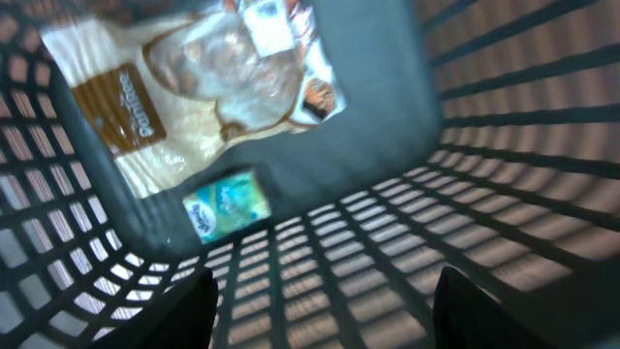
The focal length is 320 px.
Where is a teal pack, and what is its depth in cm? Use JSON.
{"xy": [228, 206], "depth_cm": 30.8}
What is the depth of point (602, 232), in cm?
17.1
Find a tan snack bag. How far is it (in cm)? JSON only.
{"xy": [184, 87], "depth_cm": 27.6}
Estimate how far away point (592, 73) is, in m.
0.186
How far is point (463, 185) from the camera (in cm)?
27.3
